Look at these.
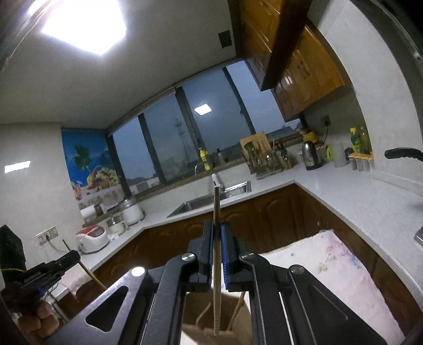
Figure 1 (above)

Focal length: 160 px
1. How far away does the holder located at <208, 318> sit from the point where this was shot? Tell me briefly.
8.9 inches or so.
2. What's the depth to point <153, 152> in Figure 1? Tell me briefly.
Somewhere near 82.9 inches.
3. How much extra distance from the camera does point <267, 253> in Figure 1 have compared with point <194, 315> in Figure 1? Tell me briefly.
Around 10.1 inches deeper.
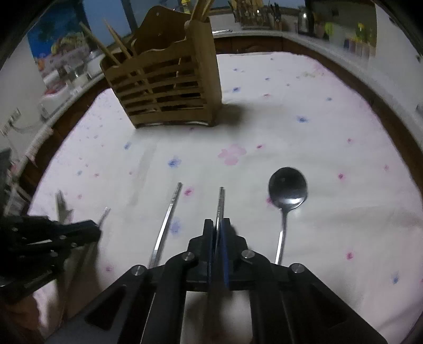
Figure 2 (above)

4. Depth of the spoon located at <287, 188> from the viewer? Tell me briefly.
Depth: 4.8 inches.
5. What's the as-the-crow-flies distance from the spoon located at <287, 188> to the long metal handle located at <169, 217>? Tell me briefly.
Somewhere around 4.1 inches.
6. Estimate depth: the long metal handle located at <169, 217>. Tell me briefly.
Approximately 5.4 inches.
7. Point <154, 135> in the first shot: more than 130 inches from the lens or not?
no
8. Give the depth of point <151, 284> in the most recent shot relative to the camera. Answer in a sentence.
Point <151, 284> in the most recent shot sits about 2.4 inches away.
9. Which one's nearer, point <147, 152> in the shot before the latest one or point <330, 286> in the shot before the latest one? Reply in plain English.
Looks like point <330, 286> in the shot before the latest one.
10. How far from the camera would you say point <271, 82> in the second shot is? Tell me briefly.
About 9.9 inches.
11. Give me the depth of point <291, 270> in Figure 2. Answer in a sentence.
It's about 2.6 inches away.
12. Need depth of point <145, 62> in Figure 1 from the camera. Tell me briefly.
Depth: 46.4 inches.
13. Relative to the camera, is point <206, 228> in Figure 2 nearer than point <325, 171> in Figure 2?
yes
